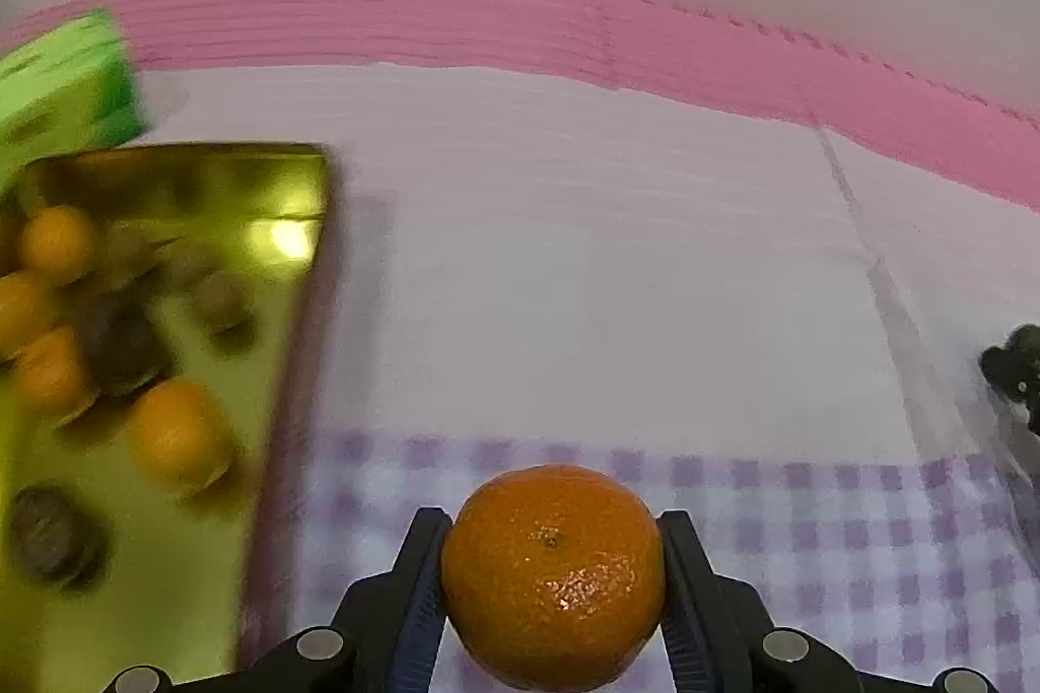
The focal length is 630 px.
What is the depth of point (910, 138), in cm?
41.3
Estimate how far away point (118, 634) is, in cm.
17.1
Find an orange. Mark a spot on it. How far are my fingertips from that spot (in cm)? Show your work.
Where the fingertips would meet: at (548, 526), depth ~ 13.1 cm
Orange: at (552, 578), depth ~ 9.3 cm
Ahead = object depth - fingertip depth = 9.3 - 13.1 = -3.8 cm
Right of the fingertips ~ 0.1 cm
Down from the fingertips ~ -0.1 cm
Total distance = sqrt(ahead**2 + right**2 + down**2) = sqrt((-3.8)**2 + 0.1**2 + (-0.1)**2) = 3.8 cm
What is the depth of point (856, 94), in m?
0.43
